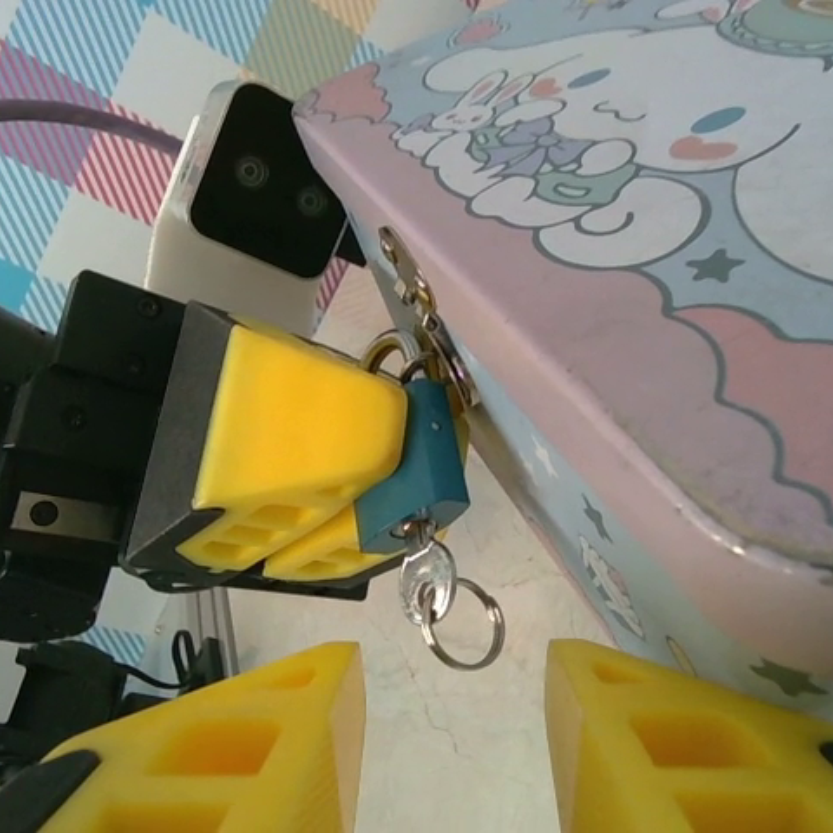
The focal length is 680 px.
For a straight-on approach to the tin at pixel (728, 261), what lateral and vertical repositioning does the gripper need first in cm? Answer in a sentence.
To aim the arm at the tin at pixel (728, 261), jog it 3.0 cm right and 5.5 cm up.
How far does the hand need to go straight ahead to be even with the matt black housing at pixel (85, 469) in cm? Answer in a sentence.
The along-axis distance from the fingertips to the matt black housing at pixel (85, 469) works out to 7.2 cm.
How much higher or lower than the tool line is the padlock at pixel (429, 455), as seen by the wrist camera in cm? Answer in a sentence.
For the arm to point straight at the padlock at pixel (429, 455), its up/down shift in the gripper's own frame is 1.6 cm up.
Robot, is the key at pixel (420, 582) under 4 cm from your finger tips? Return a boolean.
True
so is the matt black housing at pixel (85, 469) left of the tool tip or what
Return a boolean.
True
